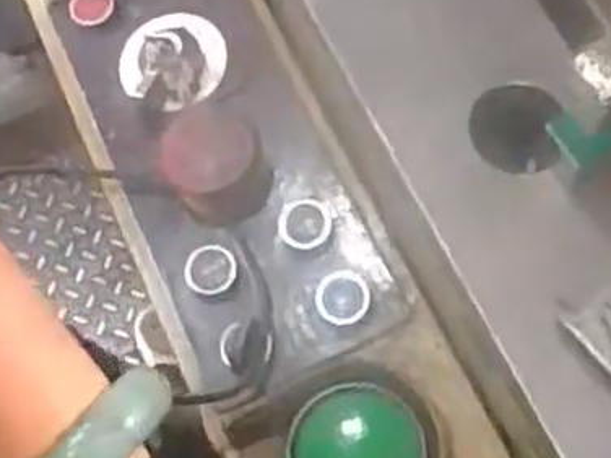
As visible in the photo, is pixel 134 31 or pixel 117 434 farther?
pixel 134 31

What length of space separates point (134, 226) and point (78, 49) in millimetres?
143

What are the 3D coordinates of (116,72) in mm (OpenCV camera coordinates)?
(-121, -100, 650)

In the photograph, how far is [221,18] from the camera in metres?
0.644

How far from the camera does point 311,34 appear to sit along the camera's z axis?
58.3 cm

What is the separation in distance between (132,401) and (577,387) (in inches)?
10.48

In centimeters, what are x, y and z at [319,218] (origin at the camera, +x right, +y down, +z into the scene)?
(0.8, -0.6, 59.5)

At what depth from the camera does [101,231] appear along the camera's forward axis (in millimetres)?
608

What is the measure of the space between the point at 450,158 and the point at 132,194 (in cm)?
19.1

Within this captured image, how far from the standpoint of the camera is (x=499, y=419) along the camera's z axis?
1.749ft

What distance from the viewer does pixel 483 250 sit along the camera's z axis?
0.540 metres

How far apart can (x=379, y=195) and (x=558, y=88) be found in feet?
0.380

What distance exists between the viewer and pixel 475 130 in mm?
576

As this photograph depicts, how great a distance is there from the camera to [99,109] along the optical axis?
2.133 feet

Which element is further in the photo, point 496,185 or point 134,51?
point 134,51

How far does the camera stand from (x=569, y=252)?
0.518 m

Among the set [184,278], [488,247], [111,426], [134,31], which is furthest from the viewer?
[134,31]

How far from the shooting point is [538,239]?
529 millimetres

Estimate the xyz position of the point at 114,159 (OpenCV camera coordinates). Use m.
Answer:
(-0.118, -0.043, 0.632)

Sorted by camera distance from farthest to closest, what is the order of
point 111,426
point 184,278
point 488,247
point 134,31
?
point 134,31
point 184,278
point 488,247
point 111,426

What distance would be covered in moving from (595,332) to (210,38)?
1.005ft

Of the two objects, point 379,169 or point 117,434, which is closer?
point 117,434

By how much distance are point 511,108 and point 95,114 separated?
26.1cm
